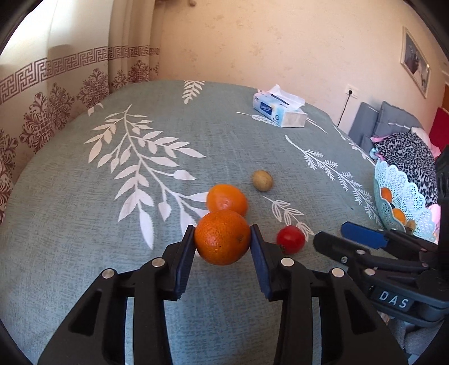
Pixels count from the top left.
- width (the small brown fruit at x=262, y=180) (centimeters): 2.8
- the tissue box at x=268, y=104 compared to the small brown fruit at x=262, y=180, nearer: small brown fruit
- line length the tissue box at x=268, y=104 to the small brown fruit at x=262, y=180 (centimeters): 26.9
